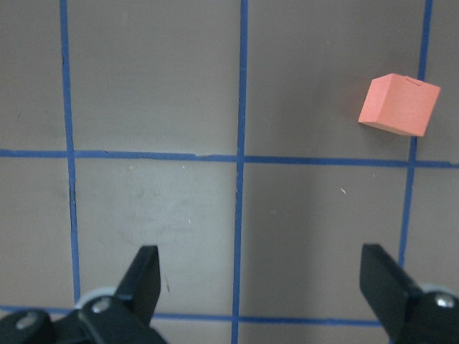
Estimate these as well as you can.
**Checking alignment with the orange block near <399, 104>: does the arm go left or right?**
My answer: right.

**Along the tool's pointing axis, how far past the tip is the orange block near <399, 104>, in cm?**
It's 26.7 cm.

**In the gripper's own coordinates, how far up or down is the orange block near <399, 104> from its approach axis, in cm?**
Move the gripper 6.6 cm up.

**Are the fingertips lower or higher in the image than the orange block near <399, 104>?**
The fingertips are lower in the image.

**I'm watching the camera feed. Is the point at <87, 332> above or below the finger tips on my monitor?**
In the photo, the point at <87, 332> is below the finger tips.

